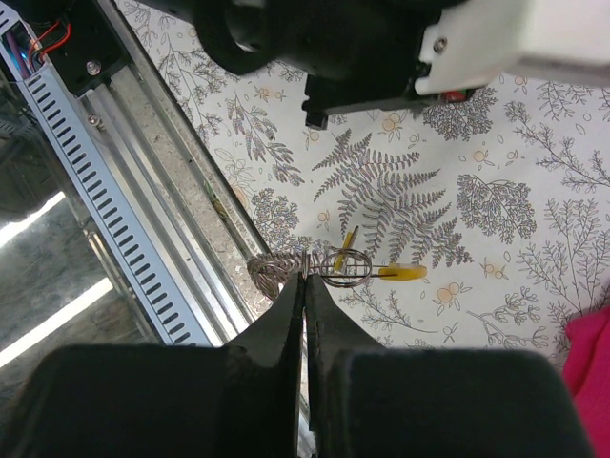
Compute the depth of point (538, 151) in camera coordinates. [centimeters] 31.0
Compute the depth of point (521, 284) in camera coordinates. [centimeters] 30.9
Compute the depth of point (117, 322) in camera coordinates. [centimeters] 36.2
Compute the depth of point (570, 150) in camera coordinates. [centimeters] 30.6
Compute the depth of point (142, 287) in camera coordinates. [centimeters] 35.9
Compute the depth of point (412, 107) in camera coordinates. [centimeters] 16.2
